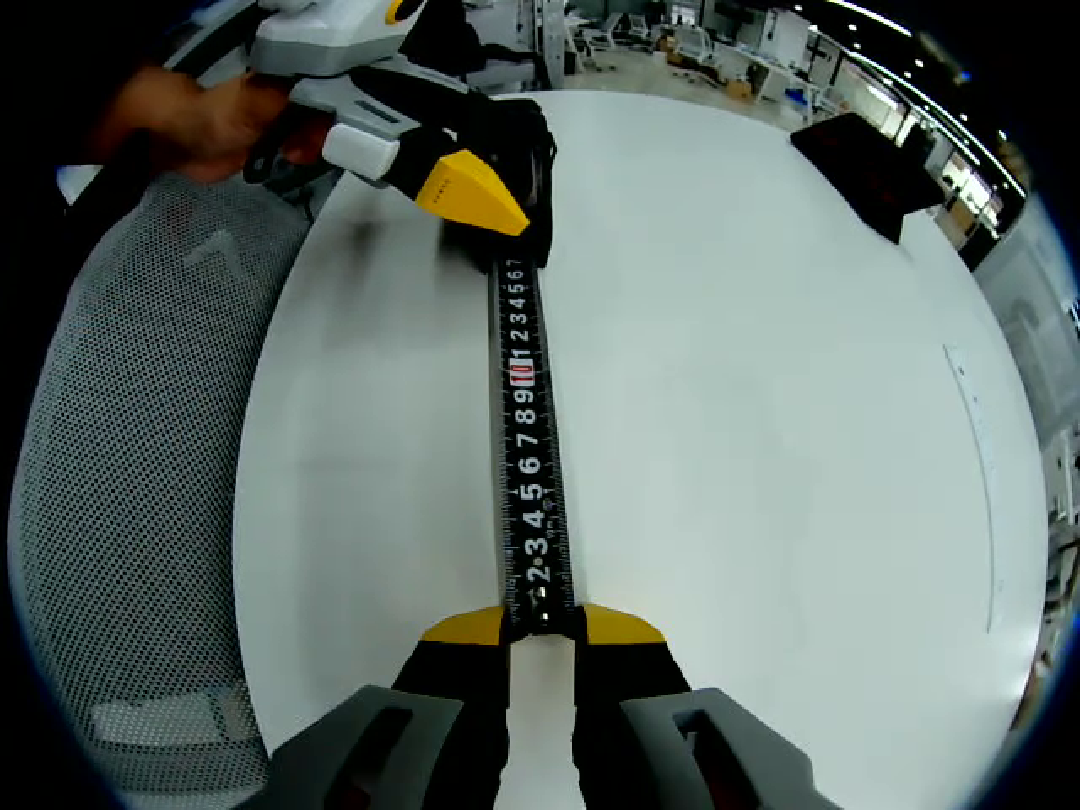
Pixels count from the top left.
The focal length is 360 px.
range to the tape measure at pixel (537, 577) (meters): 0.110
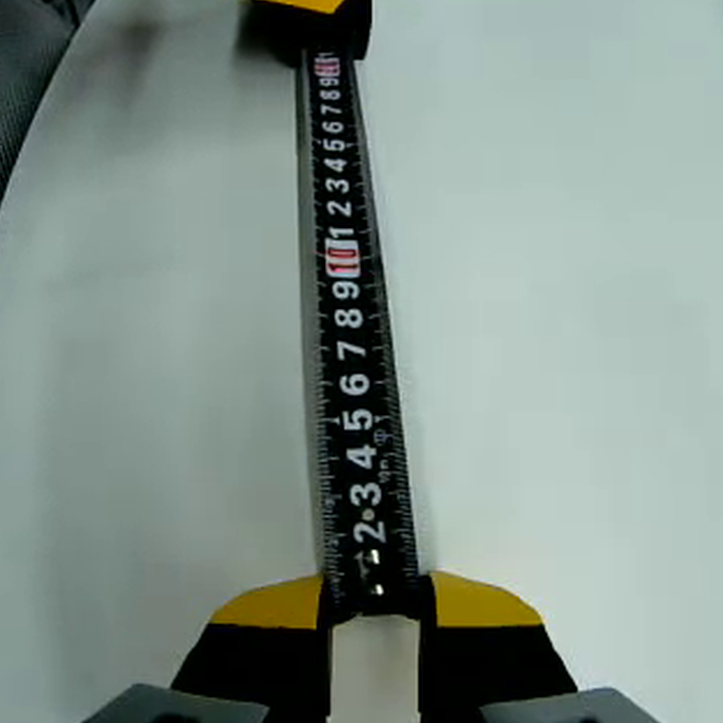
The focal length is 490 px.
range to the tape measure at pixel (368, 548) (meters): 0.108
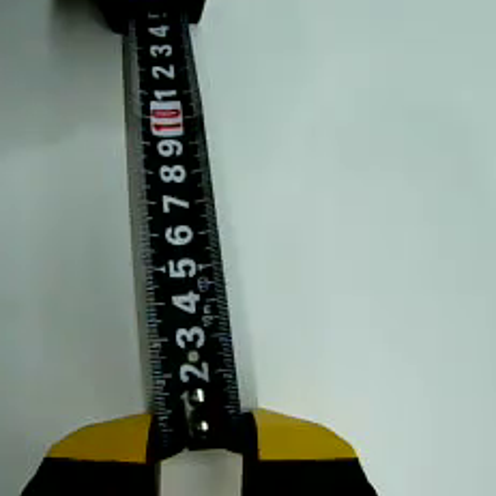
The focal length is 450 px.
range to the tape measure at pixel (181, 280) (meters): 0.119
